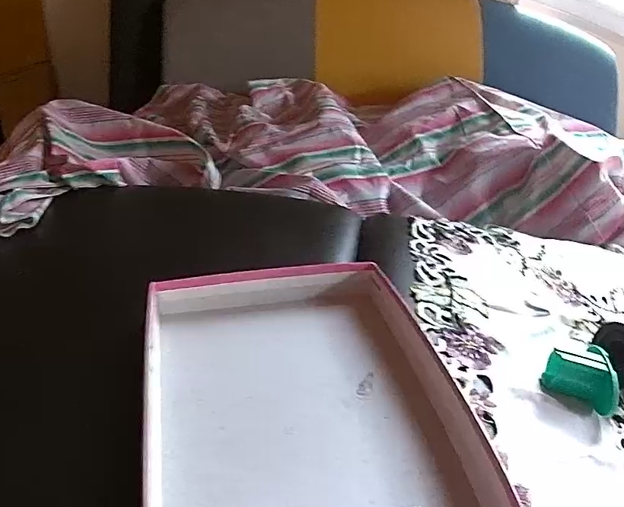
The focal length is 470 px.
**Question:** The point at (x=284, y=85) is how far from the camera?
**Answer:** ~95.0 centimeters

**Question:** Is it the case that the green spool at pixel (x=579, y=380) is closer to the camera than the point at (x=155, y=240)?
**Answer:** yep

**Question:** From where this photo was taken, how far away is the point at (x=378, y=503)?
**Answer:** ~23.1 centimeters

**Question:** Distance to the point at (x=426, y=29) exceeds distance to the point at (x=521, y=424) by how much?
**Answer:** ~67.0 centimeters

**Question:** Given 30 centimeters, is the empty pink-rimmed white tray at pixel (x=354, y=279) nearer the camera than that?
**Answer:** nope

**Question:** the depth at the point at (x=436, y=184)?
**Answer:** ~77.0 centimeters

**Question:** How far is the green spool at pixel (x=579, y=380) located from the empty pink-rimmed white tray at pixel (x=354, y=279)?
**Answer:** ~20.9 centimeters

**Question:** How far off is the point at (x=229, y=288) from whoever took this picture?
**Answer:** ~37.2 centimeters

